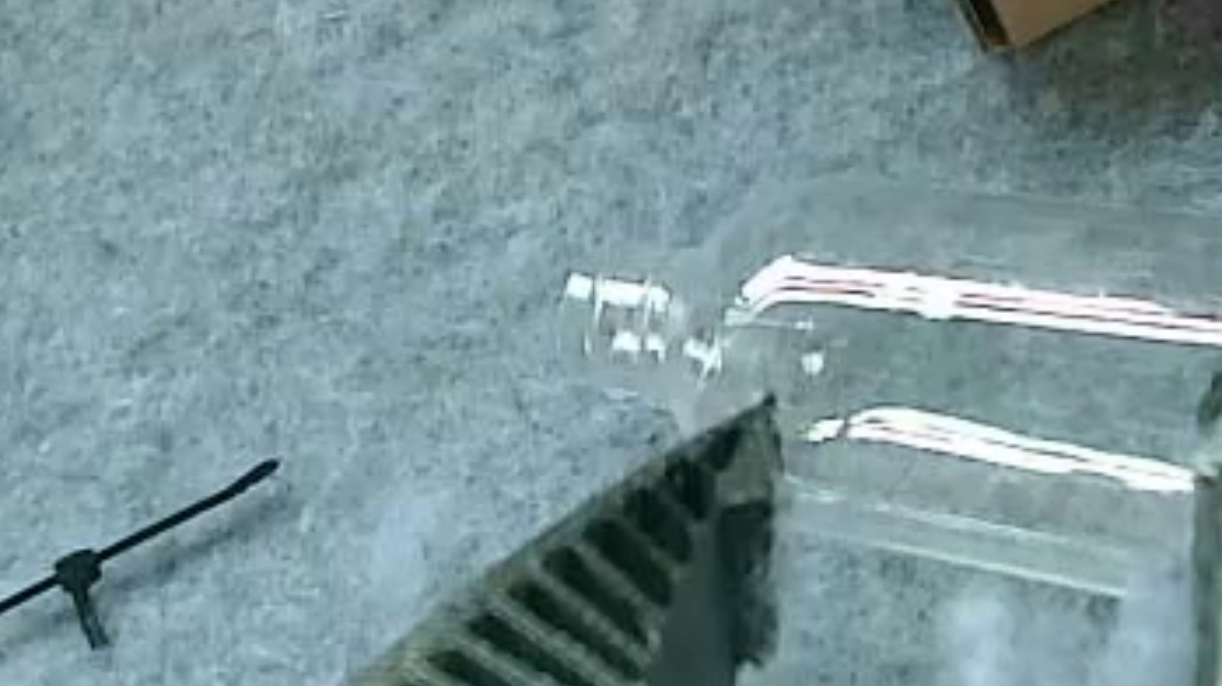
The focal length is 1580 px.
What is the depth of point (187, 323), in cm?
23.8
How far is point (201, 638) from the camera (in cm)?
22.1
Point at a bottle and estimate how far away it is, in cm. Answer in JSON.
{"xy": [985, 365], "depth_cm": 19.8}
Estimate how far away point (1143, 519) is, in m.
0.186
